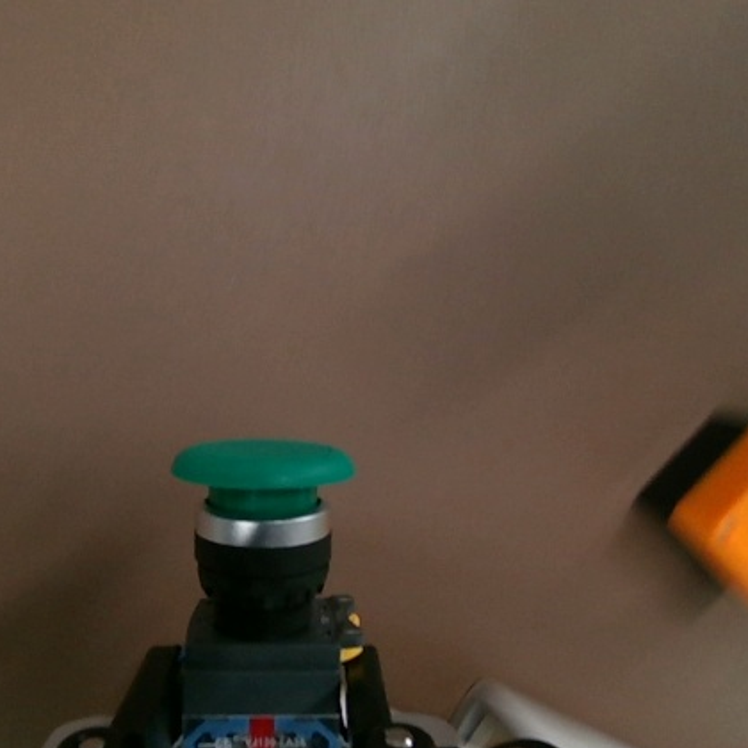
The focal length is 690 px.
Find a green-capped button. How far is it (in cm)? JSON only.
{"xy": [257, 479], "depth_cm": 13.4}
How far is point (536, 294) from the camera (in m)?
0.367
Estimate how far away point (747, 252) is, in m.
0.382
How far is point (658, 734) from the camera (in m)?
0.425
